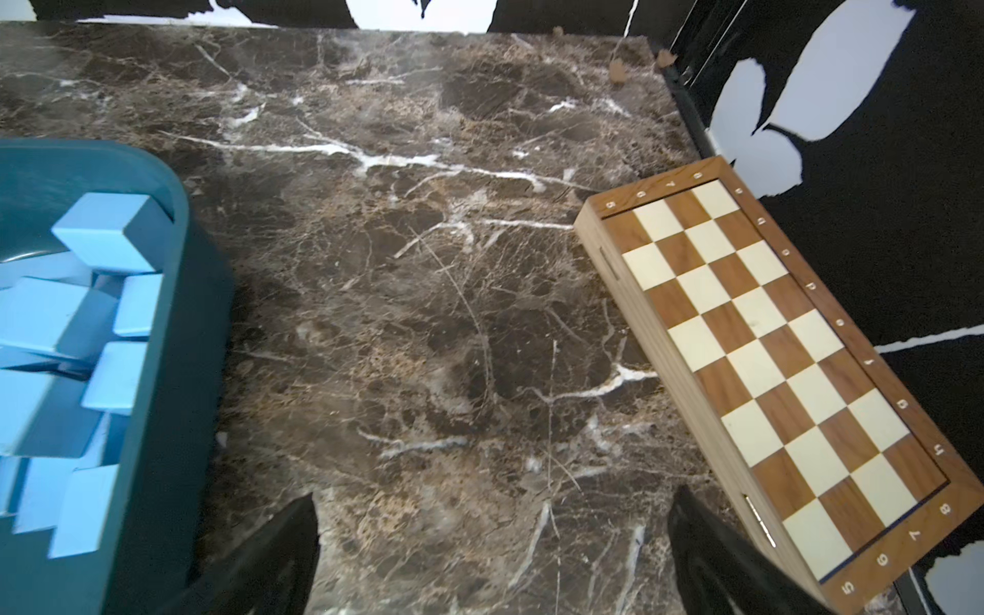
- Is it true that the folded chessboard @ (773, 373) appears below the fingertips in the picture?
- No.
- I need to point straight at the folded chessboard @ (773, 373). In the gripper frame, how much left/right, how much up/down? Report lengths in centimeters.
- Right by 16.6 centimeters / down by 3.1 centimeters.
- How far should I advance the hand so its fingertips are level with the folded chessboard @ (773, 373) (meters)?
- 0.106 meters.
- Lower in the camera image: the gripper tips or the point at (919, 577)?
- The point at (919, 577).
